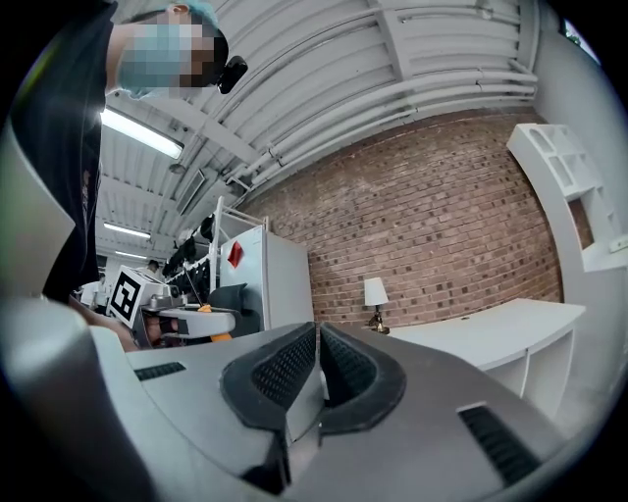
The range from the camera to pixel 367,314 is 41.8 in.
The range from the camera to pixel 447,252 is 33.4 in.
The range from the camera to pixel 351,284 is 46.3 in.
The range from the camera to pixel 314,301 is 51.8 in.
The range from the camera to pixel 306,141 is 57.3 in.
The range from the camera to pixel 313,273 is 54.5 in.
